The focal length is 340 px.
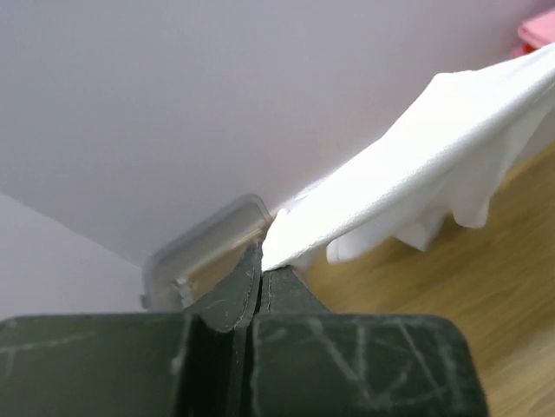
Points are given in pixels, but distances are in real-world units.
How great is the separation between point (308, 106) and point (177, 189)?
0.298 m

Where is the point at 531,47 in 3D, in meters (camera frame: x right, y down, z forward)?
(0.516, -0.341, 0.691)

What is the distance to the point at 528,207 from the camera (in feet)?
1.922

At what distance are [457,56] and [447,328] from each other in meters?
0.840

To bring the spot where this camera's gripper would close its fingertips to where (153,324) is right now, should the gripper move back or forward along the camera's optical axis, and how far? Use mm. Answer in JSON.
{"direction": "back", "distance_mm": 115}

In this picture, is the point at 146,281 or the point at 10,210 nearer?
the point at 10,210

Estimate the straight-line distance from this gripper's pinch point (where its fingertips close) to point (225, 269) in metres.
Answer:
0.639

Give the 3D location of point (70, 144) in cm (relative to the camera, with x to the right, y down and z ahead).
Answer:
(-31.7, -10.4, 50.9)

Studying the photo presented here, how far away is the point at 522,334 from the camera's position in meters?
0.495

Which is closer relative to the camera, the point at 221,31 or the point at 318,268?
the point at 221,31

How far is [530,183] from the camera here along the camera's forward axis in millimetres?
605

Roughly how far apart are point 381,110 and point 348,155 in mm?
120

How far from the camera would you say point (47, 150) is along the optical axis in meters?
0.501

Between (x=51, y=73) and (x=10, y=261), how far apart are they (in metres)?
0.260

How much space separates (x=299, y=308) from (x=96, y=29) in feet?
1.613

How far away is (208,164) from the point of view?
25.37 inches

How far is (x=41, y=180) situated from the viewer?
52.7 cm

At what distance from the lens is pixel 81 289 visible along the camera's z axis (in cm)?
55.5

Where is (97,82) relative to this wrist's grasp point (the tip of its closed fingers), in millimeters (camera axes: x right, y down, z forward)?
(-247, -198, 317)

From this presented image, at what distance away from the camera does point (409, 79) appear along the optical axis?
0.701 m

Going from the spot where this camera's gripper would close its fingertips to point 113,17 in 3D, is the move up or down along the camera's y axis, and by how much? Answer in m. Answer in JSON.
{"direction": "up", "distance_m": 0.263}

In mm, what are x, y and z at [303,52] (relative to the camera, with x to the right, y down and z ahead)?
(40, -268, 563)

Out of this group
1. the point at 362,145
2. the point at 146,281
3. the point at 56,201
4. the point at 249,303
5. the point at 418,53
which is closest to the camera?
the point at 249,303

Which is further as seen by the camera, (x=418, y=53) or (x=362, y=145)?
(x=362, y=145)

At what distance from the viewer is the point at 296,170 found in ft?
2.471

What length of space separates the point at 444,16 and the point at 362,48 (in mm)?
178

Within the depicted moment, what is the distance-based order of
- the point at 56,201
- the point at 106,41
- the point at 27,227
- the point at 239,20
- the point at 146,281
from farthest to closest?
1. the point at 146,281
2. the point at 56,201
3. the point at 27,227
4. the point at 239,20
5. the point at 106,41
